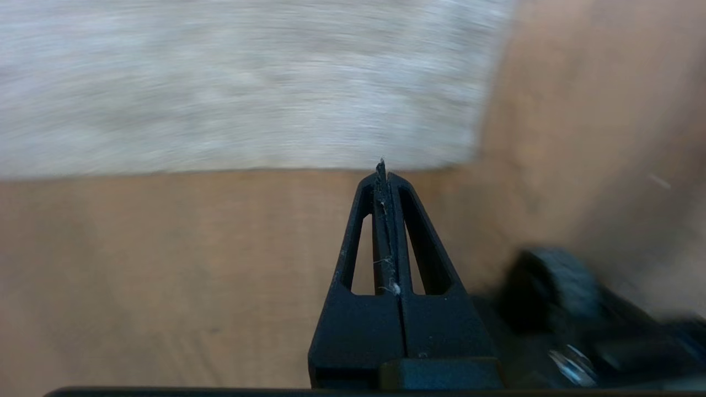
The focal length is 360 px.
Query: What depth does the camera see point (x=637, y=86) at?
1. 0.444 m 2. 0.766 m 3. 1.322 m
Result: 1. 0.444 m
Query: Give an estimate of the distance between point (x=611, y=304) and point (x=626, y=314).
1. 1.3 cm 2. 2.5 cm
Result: 2. 2.5 cm
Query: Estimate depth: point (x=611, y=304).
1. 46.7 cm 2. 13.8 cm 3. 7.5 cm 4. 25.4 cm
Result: 1. 46.7 cm
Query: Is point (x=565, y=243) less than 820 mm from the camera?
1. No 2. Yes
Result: 2. Yes
